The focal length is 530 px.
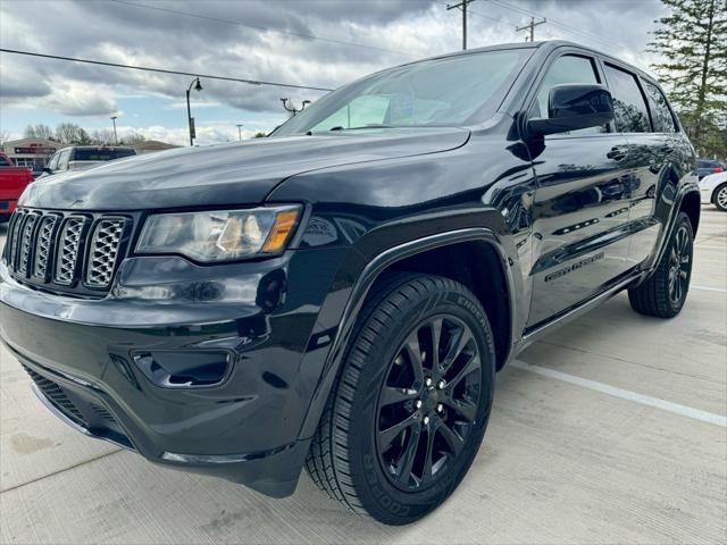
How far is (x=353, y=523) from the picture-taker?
6.02 ft

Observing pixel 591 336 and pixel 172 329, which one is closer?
pixel 172 329

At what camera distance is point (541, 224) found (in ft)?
7.06

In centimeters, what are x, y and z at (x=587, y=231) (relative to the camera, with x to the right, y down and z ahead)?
(106, -20, 251)

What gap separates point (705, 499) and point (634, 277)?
1.62 metres

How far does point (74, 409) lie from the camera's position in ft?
5.72

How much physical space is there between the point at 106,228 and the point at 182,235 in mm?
257

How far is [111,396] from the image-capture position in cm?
139

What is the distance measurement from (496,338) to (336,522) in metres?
0.92

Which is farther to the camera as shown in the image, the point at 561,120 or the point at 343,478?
the point at 561,120

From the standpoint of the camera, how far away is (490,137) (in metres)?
2.00

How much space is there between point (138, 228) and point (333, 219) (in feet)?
1.67

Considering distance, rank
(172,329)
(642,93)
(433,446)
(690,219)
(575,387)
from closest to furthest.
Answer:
(172,329), (433,446), (575,387), (642,93), (690,219)

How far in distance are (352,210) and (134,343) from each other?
0.64 meters

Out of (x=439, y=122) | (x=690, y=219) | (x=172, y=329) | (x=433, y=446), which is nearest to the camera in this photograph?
(x=172, y=329)

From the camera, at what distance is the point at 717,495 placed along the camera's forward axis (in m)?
1.91

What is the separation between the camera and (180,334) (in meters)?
1.27

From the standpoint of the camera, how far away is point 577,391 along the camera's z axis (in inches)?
111

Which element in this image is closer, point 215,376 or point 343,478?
point 215,376

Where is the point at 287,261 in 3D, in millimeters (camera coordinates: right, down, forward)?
(-185, -26, 1309)

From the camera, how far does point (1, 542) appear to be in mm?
1778

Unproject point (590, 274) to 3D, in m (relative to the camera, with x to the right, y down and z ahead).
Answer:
(1.13, 0.01, 2.66)

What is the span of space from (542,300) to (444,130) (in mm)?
853
